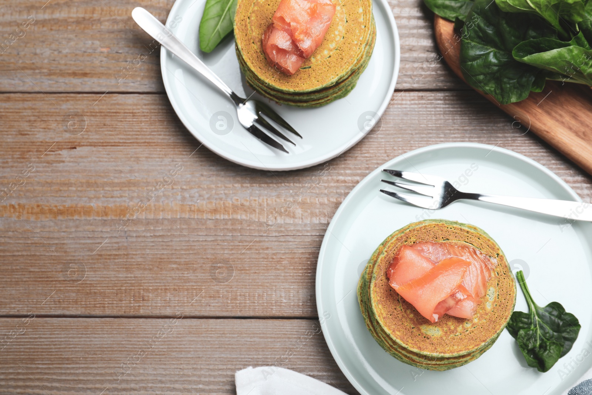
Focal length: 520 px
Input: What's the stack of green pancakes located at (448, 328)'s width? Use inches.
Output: Approximately 3.9 inches
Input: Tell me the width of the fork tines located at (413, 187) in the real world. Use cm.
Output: Approximately 2.2 centimetres
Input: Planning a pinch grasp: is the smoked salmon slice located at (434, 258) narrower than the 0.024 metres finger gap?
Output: No
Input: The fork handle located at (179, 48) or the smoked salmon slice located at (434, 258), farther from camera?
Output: The fork handle
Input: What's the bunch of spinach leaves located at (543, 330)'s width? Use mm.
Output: Approximately 44 millimetres
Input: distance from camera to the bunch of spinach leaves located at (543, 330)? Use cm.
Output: Approximately 36.4 centimetres
